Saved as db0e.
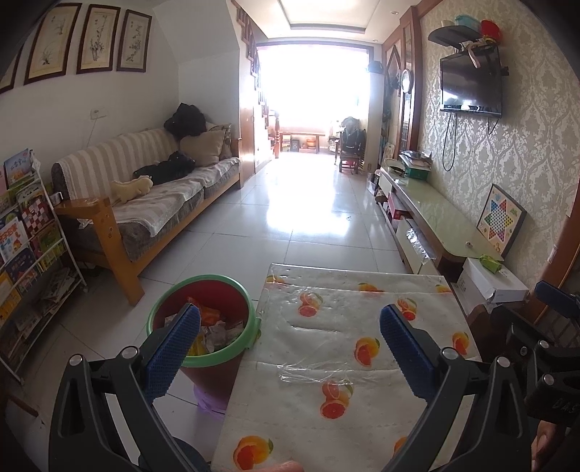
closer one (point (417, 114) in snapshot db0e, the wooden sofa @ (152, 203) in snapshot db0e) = The wooden sofa @ (152, 203) in snapshot db0e.
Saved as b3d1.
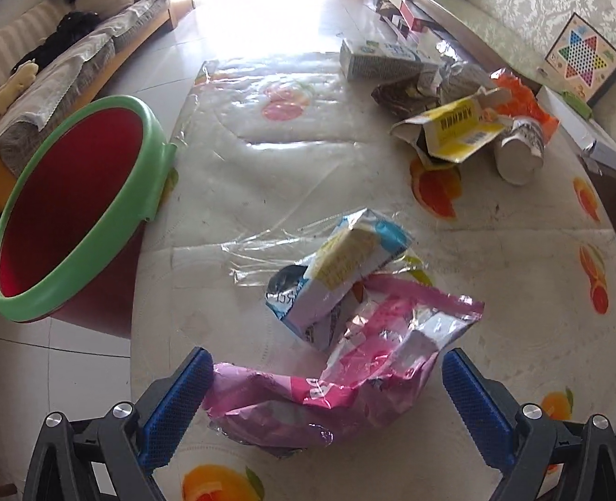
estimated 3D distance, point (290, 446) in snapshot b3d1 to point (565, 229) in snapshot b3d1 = 31cm.
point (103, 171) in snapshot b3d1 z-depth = 29cm.
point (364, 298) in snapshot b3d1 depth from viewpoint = 17cm.
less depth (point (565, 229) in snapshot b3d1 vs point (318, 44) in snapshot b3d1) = Point (565, 229) in snapshot b3d1.
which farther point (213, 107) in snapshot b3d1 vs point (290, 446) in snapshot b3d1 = Point (213, 107) in snapshot b3d1.
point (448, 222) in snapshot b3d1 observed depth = 20cm.
